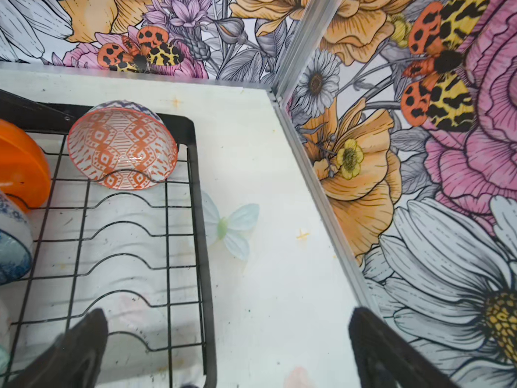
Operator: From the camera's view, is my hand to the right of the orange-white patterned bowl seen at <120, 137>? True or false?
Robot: true
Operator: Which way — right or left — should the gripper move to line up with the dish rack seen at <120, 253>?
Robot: left
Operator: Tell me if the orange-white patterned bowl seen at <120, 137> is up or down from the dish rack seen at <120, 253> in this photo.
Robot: up
